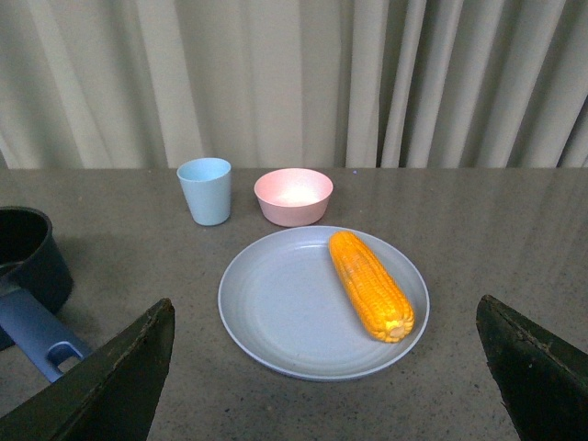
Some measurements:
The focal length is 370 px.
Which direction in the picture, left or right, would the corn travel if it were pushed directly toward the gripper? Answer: left
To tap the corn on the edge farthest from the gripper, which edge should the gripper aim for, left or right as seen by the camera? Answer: right
